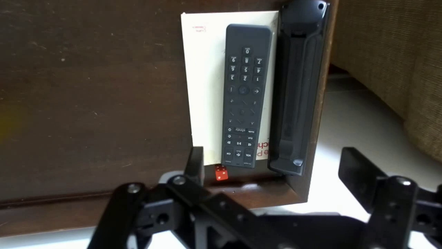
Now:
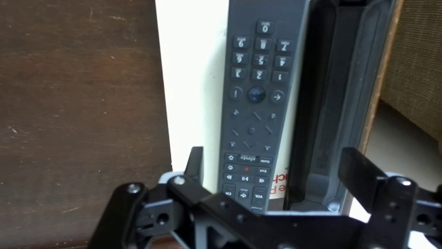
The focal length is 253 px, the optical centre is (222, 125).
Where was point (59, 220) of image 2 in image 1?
[119, 172]
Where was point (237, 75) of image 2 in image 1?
[232, 78]
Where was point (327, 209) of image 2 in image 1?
[293, 164]
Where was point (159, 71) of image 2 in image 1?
[184, 75]
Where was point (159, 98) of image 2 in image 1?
[183, 92]
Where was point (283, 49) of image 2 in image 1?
[258, 63]
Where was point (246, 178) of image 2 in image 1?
[240, 143]
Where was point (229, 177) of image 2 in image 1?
[229, 142]
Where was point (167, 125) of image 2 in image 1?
[189, 109]
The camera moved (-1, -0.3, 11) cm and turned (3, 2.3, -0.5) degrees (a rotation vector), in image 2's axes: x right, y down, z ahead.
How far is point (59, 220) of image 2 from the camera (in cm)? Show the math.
Same point in image 1: (119, 172)
Lens distortion: small
With the camera's turn undone = (119, 172) rotated by (-3, -2.3, 0.5) degrees = (105, 186)
Disparity in x = 105 − 59 = 46 px
Pixels from centre = 105 − 222 = -117 px
Depth = (focal length × move right − pixels from centre × move ahead) ÷ disparity = (253 × (-1) − (-117) × 11) ÷ 46 = (-253 − (-1287)) ÷ 46 = 1034 ÷ 46 = 22.5 cm
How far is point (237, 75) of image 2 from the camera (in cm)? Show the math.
Same point in image 1: (232, 78)
Lens distortion: small
With the camera's turn undone = (232, 78) rotated by (-3, -2.3, 0.5) degrees = (222, 92)
Disparity in y = 92 − 75 = 17 px
Pixels from centre = 92 − 125 = -33 px
Depth = (focal length × move down − pixels from centre × move ahead) ÷ disparity = (253 × (-0.3) − (-33) × 11) ÷ 17 = (-75.9 − (-363)) ÷ 17 = 287.1 ÷ 17 = 16.9 cm
